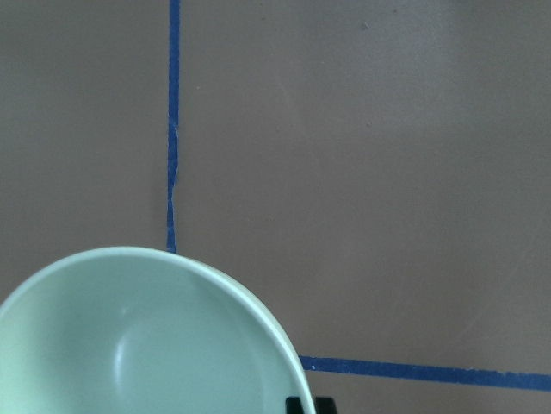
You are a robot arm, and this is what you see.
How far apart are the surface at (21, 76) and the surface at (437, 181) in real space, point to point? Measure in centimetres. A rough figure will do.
Close to 38 cm.
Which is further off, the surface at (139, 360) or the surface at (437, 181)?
The surface at (437, 181), by depth.
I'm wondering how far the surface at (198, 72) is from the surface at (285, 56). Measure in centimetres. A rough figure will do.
Approximately 7 cm.
